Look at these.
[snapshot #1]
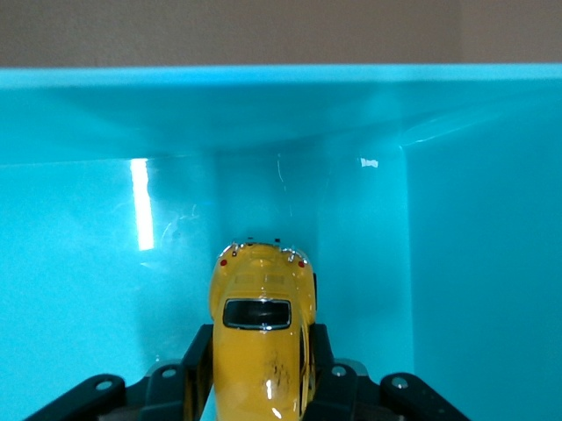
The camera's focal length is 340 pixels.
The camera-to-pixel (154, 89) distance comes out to 0.082 metres.
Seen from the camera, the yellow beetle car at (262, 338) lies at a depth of 0.123 metres.
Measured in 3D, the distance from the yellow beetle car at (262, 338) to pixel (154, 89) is 0.089 metres.
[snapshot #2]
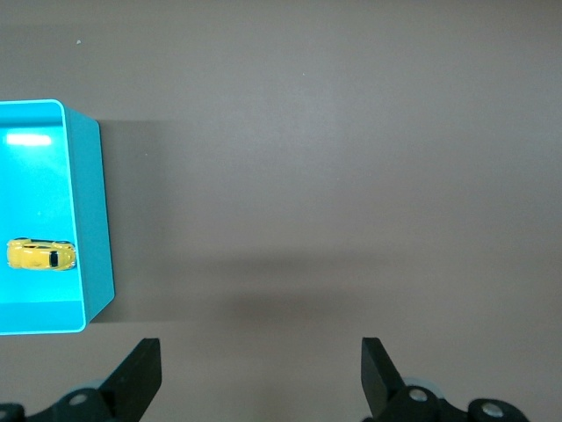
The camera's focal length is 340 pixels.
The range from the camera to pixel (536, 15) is 0.517 metres.
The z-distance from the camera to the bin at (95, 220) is 0.518 metres.
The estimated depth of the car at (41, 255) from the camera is 0.529 metres.
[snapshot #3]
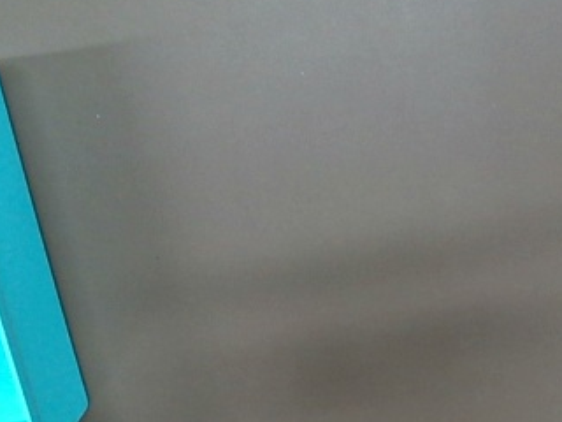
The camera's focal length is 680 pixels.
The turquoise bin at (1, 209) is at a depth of 0.526 metres.
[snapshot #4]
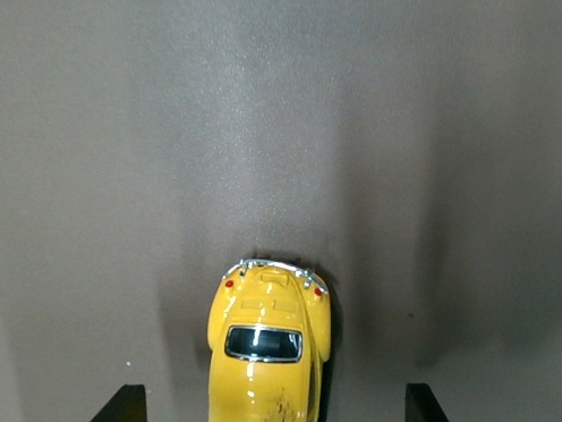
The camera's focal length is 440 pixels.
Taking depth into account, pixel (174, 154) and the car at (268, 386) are 0.090 metres apart.
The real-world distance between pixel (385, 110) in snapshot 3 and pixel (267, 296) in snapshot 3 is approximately 0.180 metres.
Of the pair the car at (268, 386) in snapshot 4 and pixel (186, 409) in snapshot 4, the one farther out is pixel (186, 409) in snapshot 4.
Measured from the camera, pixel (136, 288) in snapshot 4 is 0.180 metres away.
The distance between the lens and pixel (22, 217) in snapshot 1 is 0.160 metres.
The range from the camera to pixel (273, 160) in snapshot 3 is 0.549 metres.
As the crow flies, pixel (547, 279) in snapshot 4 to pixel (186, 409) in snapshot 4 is 0.155 metres.
